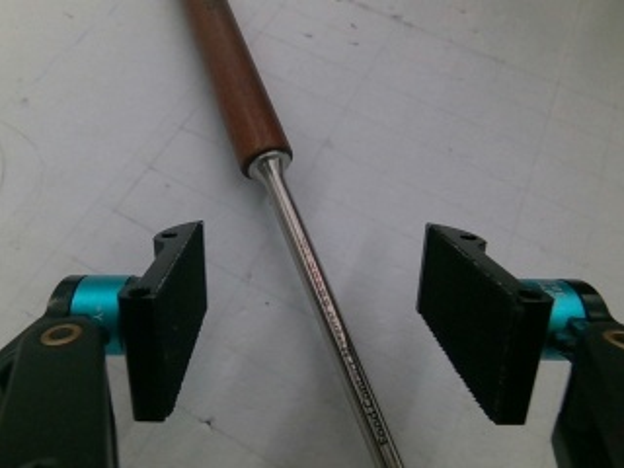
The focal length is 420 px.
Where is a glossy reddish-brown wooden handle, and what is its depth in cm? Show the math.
Position in the image: (248, 114)
Endpoints: (214, 88), (256, 71)
Span in pixels = √((256 − 214)² + (88 − 71)²) = 45 px
Real span ≈ 1.5 cm
Distance from the camera = focal length × real span / span in pixels = 420 × 1.5 / 45 = 14.0 cm
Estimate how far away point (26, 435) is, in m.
0.046
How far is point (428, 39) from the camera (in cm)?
18.3
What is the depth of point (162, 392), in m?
0.069
